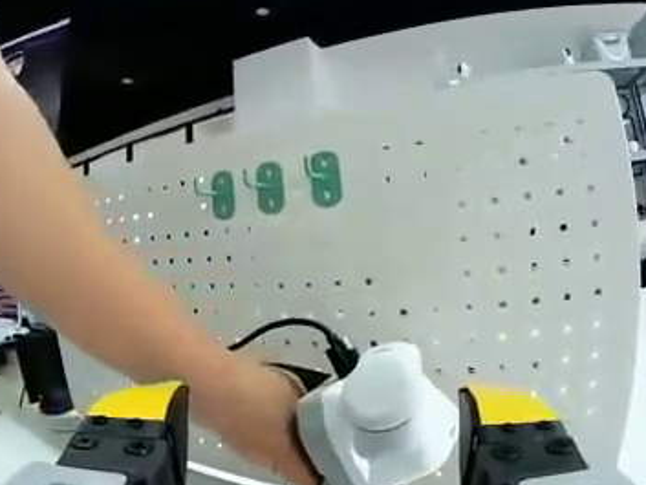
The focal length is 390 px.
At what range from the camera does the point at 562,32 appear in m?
2.146

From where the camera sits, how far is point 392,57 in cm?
268.7

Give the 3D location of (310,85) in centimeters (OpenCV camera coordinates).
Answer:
(-9.4, -119.3, 277.3)

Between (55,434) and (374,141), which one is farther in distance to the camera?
(55,434)

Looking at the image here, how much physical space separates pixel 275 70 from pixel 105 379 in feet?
9.511

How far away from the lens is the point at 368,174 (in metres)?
0.299

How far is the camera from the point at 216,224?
356 millimetres

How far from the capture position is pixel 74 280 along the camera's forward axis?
5.48 inches

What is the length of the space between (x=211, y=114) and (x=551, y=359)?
155.71 inches

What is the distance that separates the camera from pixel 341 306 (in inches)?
12.41

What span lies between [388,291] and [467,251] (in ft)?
0.225

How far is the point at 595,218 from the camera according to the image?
23.6cm

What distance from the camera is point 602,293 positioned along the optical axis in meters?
0.237

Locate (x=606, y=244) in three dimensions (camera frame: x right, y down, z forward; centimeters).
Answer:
(21.2, 0.6, 23.4)

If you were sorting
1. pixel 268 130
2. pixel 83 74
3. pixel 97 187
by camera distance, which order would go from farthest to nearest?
pixel 83 74
pixel 97 187
pixel 268 130

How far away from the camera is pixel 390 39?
2.685 metres

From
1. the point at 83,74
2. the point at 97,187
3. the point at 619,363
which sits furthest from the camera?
the point at 83,74

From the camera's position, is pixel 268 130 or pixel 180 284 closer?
pixel 268 130

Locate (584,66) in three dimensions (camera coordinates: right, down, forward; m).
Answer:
(1.567, -0.997, 1.736)

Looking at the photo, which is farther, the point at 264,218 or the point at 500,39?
the point at 500,39

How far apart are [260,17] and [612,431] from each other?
121.78 inches

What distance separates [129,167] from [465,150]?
35.6 centimetres

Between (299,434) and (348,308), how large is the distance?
0.434ft
